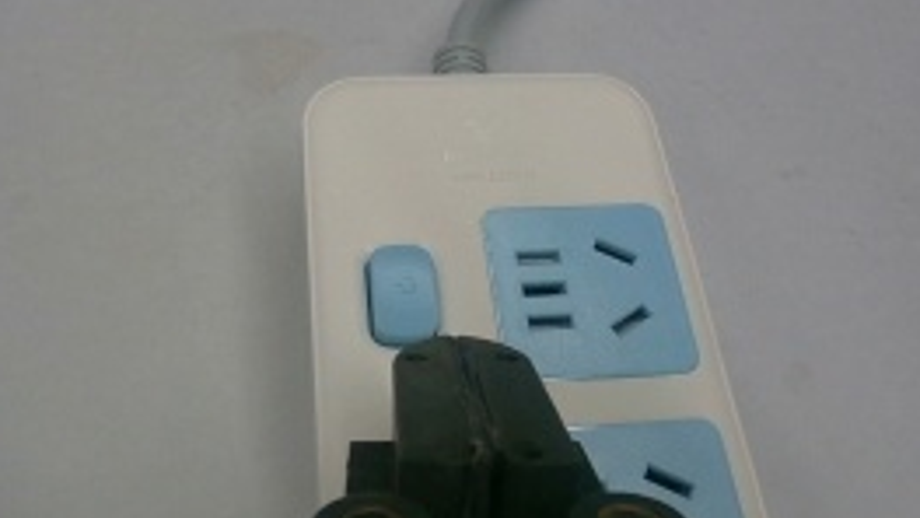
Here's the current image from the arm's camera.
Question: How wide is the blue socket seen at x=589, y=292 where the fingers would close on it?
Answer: 3.3 cm

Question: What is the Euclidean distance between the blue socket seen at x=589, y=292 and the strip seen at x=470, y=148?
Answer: 3.6 cm

